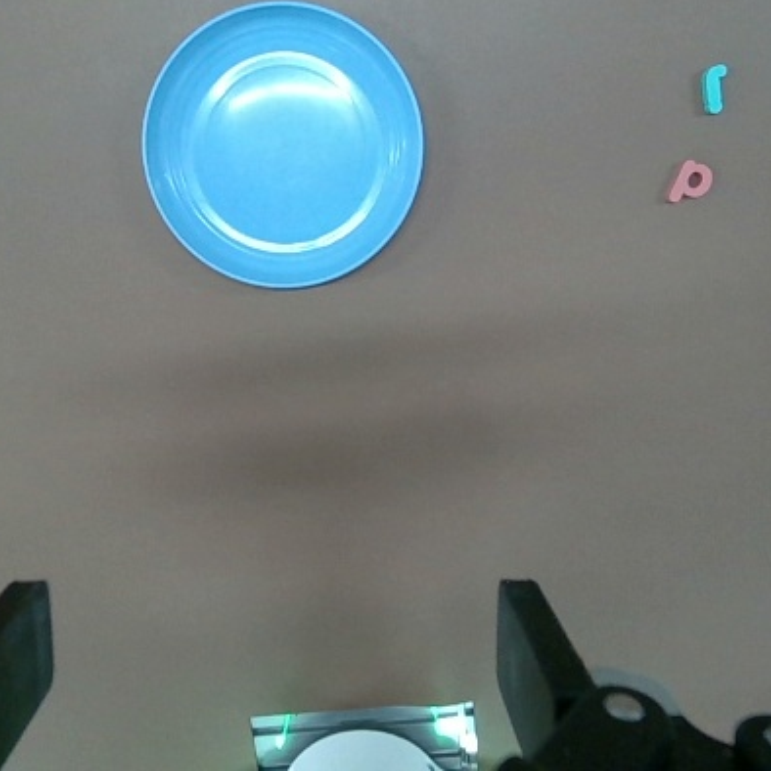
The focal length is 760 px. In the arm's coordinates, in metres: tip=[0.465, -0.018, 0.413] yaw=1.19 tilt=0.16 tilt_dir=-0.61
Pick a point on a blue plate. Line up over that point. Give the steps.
Blue plate: at (282, 147)
Spot straight below the gripper: (330, 262)
Error right in the image ≈ -0.034 m
Error up in the image ≈ 0.082 m
Image right, in the arm's axes = (cos(yaw), sin(yaw)) = (cos(1.19), sin(1.19)) = (0.372, 0.928)
Image up, in the arm's axes = (-sin(yaw), cos(yaw)) = (-0.928, 0.372)
Move = error right × image right + error up × image up = -0.034 × (0.372, 0.928) + 0.082 × (-0.928, 0.372) = (-0.089, -0.001) m
Target = tip + move = (0.465, -0.018) + (-0.089, -0.001) = (0.376, -0.019) m
Distance to move = √((-0.089)² + (-0.001)²) = 0.089 m
Lined up to begin with (within 0.02 m)? 0.089 ≥ 0.02, so no
